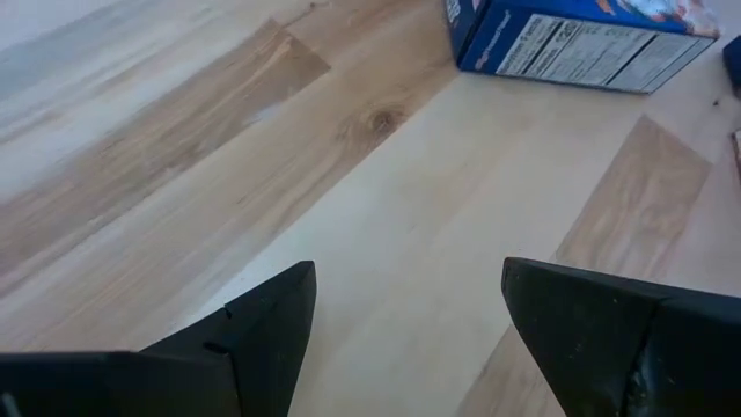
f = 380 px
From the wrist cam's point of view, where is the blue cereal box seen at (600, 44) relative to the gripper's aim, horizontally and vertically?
9.9 cm right and 7.0 cm up.

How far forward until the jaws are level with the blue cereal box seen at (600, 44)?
Around 10.0 cm to go.

